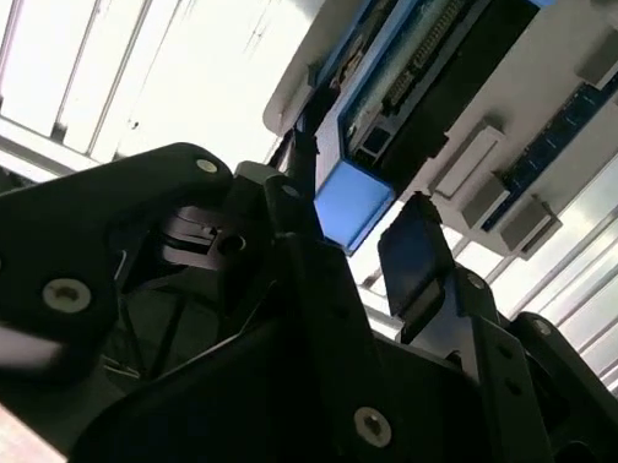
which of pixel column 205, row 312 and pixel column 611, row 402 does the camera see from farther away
pixel column 205, row 312
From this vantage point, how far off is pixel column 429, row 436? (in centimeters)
7.5
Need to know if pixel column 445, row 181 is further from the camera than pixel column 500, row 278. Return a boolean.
False
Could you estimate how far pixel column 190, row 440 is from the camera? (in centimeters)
6.1
